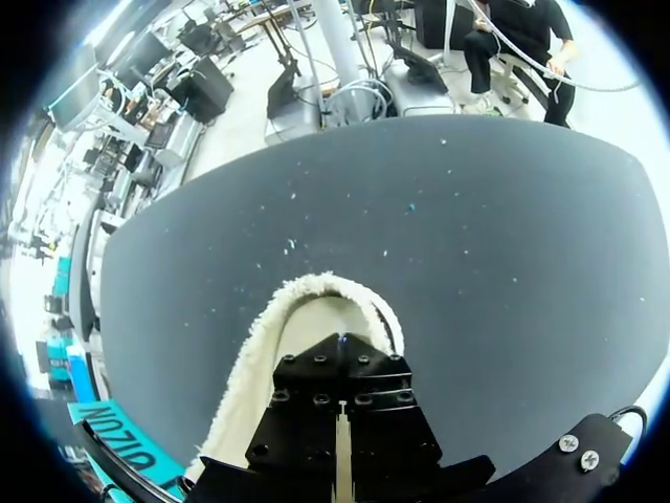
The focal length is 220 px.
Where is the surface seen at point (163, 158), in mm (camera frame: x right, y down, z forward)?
(-1394, -783, 1196)

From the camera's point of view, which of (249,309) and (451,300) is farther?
(249,309)

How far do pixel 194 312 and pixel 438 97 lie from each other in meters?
0.961

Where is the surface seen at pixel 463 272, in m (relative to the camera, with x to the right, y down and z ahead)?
(0.076, 0.009, 0.122)

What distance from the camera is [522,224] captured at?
116mm

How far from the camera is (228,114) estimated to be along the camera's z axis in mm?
1413

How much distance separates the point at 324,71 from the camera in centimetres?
121.9

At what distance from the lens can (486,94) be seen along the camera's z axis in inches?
35.70

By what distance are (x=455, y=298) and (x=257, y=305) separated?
0.445 feet

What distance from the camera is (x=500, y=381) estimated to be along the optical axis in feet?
0.326

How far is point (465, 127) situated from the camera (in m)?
0.141

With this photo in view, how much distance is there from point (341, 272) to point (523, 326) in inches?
5.13

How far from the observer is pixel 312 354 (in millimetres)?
88

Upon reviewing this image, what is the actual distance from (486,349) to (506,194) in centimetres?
10.8

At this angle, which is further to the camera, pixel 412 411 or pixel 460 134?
pixel 460 134

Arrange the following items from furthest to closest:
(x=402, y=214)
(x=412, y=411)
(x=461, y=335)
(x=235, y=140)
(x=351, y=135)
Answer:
(x=235, y=140) → (x=351, y=135) → (x=402, y=214) → (x=461, y=335) → (x=412, y=411)

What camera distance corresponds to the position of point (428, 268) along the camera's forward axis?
0.129m

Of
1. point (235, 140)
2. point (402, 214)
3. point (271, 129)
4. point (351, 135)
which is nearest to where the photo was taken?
point (402, 214)

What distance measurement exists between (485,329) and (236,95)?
233.4 cm

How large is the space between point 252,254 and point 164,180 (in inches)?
76.74

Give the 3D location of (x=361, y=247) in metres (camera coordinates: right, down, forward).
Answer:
(0.013, -0.007, 0.142)

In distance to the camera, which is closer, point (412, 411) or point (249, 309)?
point (412, 411)

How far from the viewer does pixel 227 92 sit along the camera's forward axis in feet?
4.781
